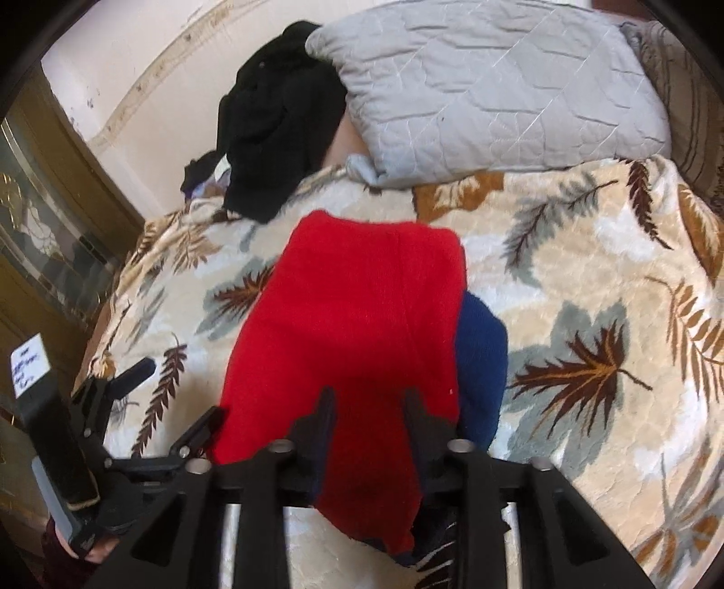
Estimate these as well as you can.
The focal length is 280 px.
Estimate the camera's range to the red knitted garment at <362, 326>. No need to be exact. 20 centimetres.
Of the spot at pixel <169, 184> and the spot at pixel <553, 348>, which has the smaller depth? The spot at pixel <553, 348>.
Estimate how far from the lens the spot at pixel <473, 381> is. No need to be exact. 16 centimetres.
